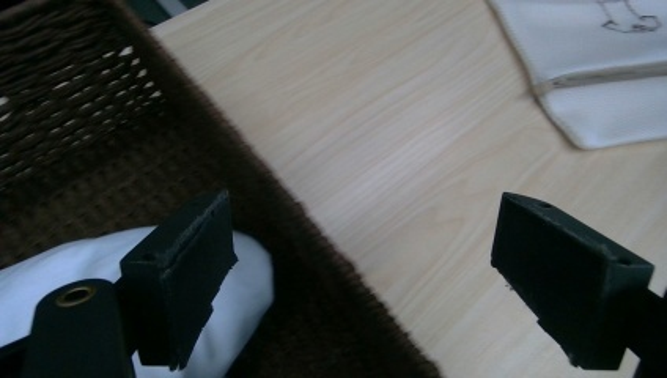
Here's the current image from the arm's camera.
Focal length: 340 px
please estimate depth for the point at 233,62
348 millimeters.
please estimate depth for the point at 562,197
282 millimeters.
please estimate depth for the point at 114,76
265 millimeters.
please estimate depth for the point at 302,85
334 millimeters.
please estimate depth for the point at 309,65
346 millimeters.
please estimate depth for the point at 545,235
78 millimeters.
